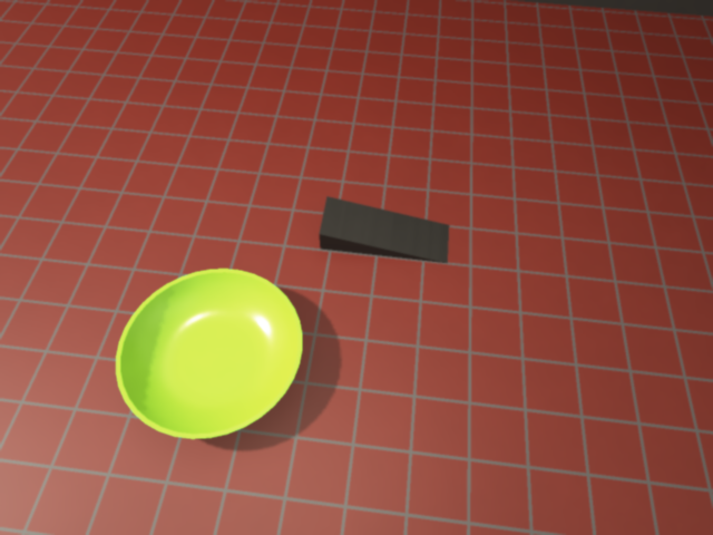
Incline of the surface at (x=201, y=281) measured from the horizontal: 53 deg
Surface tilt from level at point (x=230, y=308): 24 deg
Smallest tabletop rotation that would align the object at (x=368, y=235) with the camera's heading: 84 deg
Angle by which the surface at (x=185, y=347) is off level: 0 deg
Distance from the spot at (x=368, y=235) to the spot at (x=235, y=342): 15.1 cm
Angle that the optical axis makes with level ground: 57 deg
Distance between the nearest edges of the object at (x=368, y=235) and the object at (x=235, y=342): 6.6 cm
